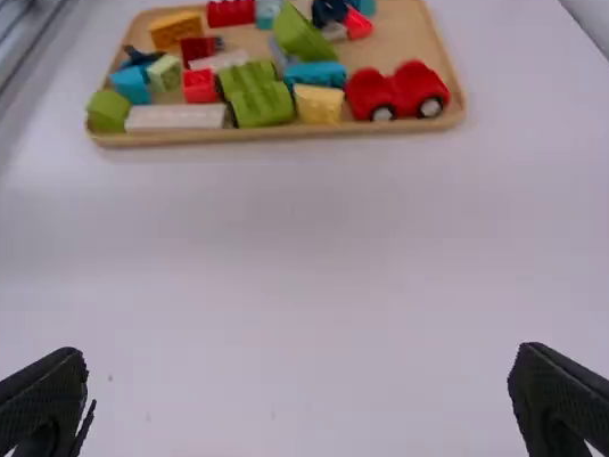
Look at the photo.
Could you estimate how far the pale yellow block near (318,101) is from the fingertips of the gripper? Answer in a sentence.
Answer: The pale yellow block near (318,101) is located 35 cm from the end effector's fingertips.
Relative to the hand, does the red car near (412,94) fall on the left or right? Answer in a sentence.
Answer: With the gripper as reference, the red car near (412,94) sits to the right.
I need to line up with the blue block near (126,81). How far sideways? Answer in a sentence.
Answer: The lateral move that lines the hand up with the blue block near (126,81) is 18 cm to the left.
How far must you still advance to be level with the red car near (412,94)? Answer in a sentence.
Answer: Along the tool axis, the red car near (412,94) sits beyond the tool tip by 35 cm.
Looking at this photo, what's the depth of the blue block near (126,81)? Answer in a sentence.
Answer: Seen from the camera, the blue block near (126,81) lies at a depth of 45 cm.
